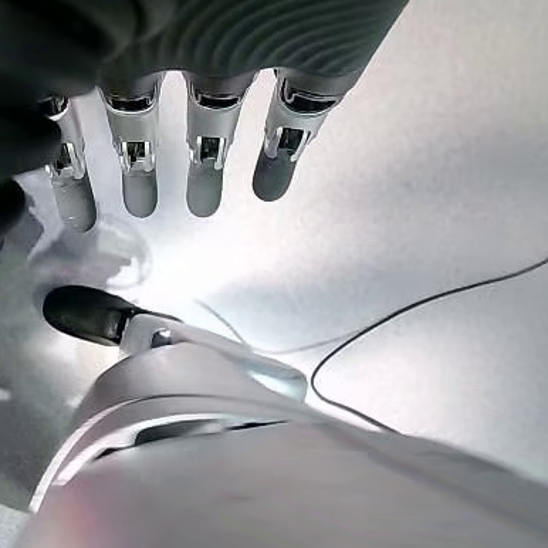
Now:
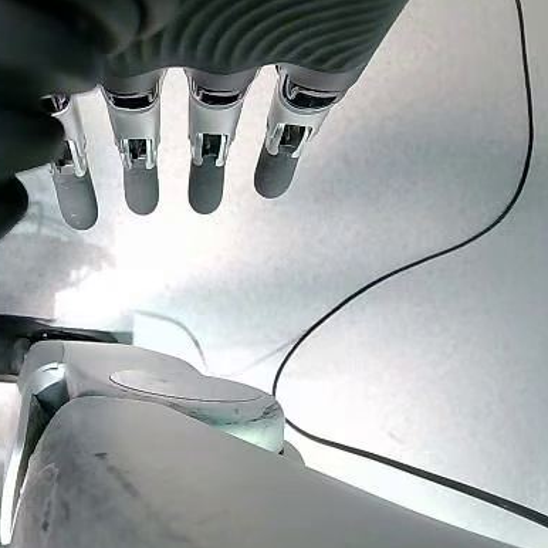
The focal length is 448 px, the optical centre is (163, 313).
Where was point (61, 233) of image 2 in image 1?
[142, 233]
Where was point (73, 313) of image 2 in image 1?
[145, 302]
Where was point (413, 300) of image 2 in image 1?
[464, 319]
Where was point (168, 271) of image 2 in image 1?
[231, 273]
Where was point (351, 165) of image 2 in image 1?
[415, 186]
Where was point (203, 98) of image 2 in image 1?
on the gripper
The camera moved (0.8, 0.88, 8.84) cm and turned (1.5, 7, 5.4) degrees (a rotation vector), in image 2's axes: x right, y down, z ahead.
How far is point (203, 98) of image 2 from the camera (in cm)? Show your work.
Same point in image 1: it moves with the camera, so can't triangulate
Depth by eye ≈ 13.9 cm
